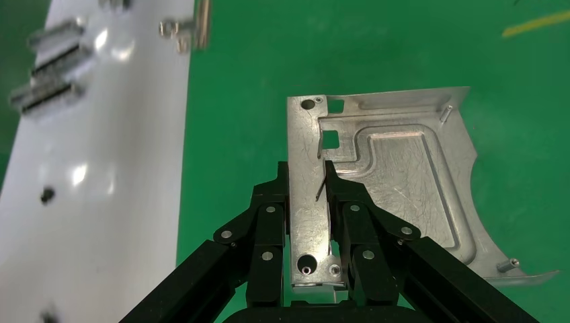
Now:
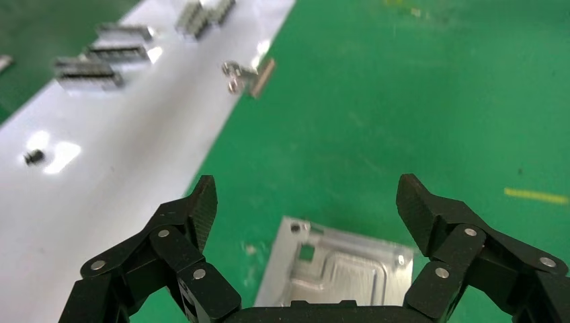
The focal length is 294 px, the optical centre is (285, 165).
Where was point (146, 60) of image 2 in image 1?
[90, 55]
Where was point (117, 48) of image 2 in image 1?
[58, 56]
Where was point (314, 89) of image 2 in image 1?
[259, 9]
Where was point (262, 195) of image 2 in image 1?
[252, 144]
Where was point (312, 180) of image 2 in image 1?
hidden
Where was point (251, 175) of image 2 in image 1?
[235, 129]
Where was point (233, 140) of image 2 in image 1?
[204, 102]
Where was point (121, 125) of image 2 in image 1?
[102, 131]
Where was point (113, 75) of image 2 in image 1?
[69, 86]
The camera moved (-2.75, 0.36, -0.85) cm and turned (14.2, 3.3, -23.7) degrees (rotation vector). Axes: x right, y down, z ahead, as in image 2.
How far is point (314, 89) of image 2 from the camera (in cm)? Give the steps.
In image 1: (259, 9)
Lens distortion: small
With the camera's turn undone = (259, 9) rotated by (-14.2, -3.3, 23.7) degrees = (291, 90)
Parallax in x = 291 - 314 = -23 px
Pixels from centre = 291 - 285 = 6 px
Depth = (focal length · move right - pixels from centre · move ahead) / parallax = (294 · (-2.75) - 6 · (-0.85)) / (-23) = (-808.5 - (-5.1)) / (-23) = -803.4 / (-23) = 34.9 cm
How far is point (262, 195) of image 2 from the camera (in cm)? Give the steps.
In image 1: (252, 144)
Lens distortion: small
With the camera's turn undone = (252, 144) rotated by (-14.2, -3.3, 23.7) degrees = (231, 200)
Parallax in x = 231 - 262 = -31 px
Pixels from centre = 231 - 285 = -54 px
Depth = (focal length · move right - pixels from centre · move ahead) / parallax = (294 · (-2.75) - (-54) · (-0.85)) / (-31) = (-808.5 - 45.9) / (-31) = -854.4 / (-31) = 27.6 cm
